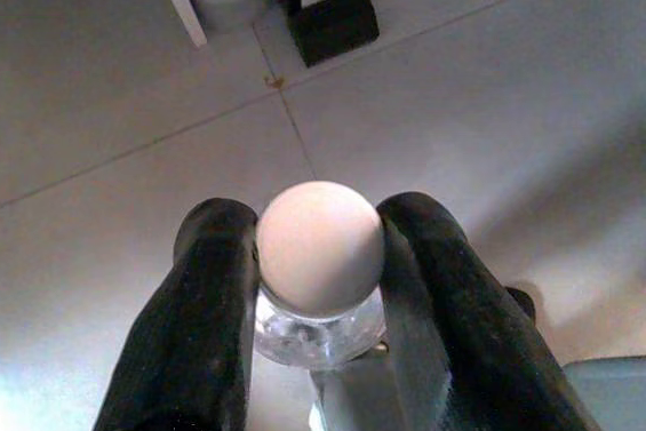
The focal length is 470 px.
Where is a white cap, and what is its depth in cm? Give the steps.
Pixel: (319, 230)
Opposite edges: (320, 182), (320, 317)
Apparent size = 317 - 182 = 135 px
True size ≈ 2.7 cm
Depth = focal length · true size / apparent size = 470 · 2.7 / 135 = 9.4 cm
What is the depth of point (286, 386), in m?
0.65
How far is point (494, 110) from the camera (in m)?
0.67
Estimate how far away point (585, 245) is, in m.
0.65
